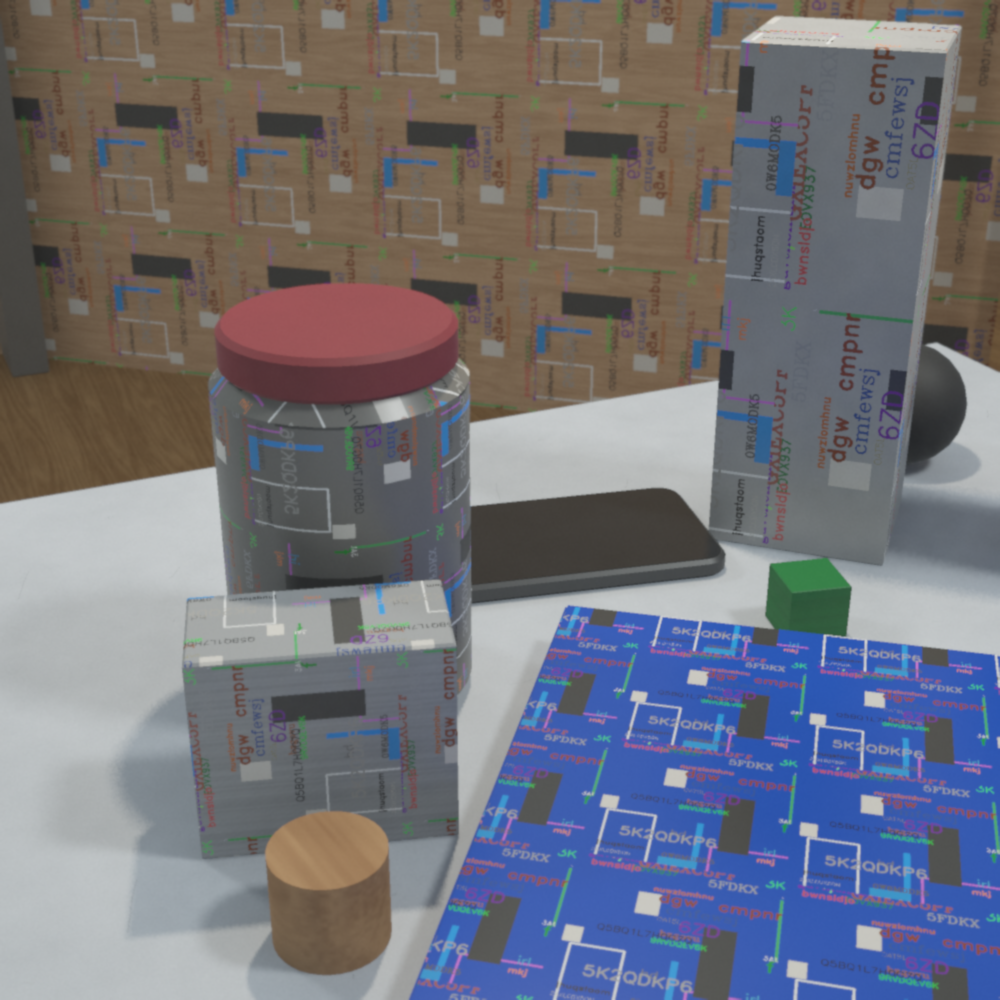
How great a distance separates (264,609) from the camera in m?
0.445

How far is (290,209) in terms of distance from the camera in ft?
10.456

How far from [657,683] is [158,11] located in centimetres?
289.2

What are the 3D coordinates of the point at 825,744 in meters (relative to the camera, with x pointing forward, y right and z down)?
(0.471, 0.102, 0.077)

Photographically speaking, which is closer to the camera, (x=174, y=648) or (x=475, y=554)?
(x=174, y=648)

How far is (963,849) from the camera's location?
0.425 metres

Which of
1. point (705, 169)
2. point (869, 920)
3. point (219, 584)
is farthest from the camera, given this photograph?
point (705, 169)

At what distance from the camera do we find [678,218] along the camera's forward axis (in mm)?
2960

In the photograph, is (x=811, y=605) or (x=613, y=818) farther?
(x=811, y=605)

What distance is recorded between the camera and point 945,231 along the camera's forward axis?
9.272ft

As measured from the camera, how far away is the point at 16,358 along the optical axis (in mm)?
3394

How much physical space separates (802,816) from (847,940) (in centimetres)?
5.2

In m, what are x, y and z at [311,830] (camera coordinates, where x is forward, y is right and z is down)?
(0.413, -0.052, 0.091)

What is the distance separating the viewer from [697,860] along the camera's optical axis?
0.421 m

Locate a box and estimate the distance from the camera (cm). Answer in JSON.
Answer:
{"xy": [321, 711], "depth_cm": 43.0}

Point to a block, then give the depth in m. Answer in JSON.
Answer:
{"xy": [808, 597], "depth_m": 0.549}

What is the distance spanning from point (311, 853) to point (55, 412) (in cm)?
297.4

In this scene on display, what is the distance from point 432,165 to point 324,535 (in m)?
2.684

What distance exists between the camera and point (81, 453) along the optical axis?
302.9 cm
